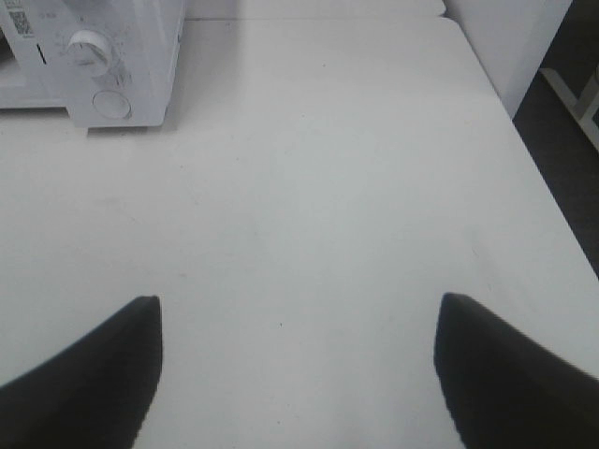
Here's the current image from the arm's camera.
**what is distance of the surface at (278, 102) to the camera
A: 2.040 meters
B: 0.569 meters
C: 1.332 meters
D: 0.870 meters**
B

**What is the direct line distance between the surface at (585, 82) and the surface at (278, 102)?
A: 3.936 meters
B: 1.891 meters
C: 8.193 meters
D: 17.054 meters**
B

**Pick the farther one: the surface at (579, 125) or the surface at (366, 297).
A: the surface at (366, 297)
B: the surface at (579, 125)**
B

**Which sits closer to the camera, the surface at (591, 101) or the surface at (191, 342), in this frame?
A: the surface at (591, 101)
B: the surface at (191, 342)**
B

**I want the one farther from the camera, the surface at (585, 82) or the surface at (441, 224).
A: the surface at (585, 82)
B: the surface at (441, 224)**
A

